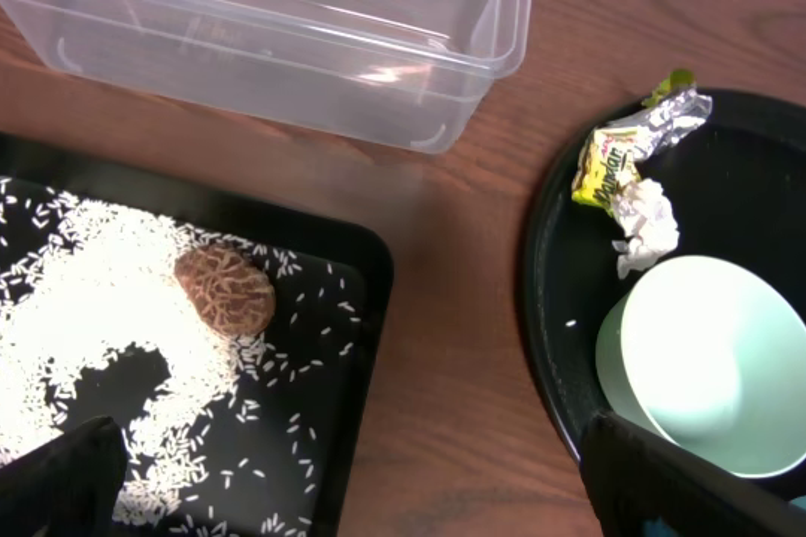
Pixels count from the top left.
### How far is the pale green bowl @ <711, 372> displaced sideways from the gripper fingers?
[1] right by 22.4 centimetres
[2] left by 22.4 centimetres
1

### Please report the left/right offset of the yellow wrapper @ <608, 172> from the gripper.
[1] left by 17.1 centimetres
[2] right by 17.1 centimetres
2

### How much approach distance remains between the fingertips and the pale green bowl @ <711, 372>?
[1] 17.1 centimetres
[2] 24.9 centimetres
1

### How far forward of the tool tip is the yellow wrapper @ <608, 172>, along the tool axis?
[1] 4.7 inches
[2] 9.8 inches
2

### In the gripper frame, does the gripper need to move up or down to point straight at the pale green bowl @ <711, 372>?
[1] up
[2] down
2

